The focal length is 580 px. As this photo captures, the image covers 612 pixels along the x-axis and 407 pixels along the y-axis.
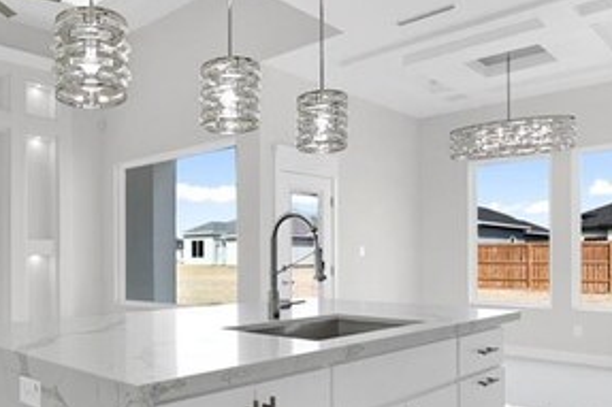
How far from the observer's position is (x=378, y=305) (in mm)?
3063

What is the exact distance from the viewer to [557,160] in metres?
7.34

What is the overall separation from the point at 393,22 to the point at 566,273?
12.4ft

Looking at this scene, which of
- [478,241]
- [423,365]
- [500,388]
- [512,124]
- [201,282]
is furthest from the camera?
[478,241]

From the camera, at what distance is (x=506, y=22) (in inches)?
203

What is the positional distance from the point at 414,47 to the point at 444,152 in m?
2.58

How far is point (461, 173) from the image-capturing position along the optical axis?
309 inches

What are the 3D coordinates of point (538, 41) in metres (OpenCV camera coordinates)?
(1.82, -1.32, 5.63)

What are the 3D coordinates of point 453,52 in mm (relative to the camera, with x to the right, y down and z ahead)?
(1194, -1304, 5748)

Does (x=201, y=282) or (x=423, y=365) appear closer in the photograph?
(x=423, y=365)

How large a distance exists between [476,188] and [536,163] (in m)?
0.67

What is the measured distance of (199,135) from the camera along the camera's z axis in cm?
596

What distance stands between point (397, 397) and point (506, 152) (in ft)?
12.4

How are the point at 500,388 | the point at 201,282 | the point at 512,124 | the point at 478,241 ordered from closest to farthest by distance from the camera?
the point at 500,388 < the point at 512,124 < the point at 201,282 < the point at 478,241

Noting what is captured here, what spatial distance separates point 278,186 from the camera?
222 inches

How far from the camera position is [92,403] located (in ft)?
3.98

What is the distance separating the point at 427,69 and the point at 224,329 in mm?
4648

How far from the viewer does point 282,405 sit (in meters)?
1.48

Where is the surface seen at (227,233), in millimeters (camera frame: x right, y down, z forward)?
(-848, 317, 5974)

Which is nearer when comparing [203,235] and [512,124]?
[512,124]

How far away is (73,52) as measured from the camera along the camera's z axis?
2.12 meters

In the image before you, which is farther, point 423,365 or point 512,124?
point 512,124

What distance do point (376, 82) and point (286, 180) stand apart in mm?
1564
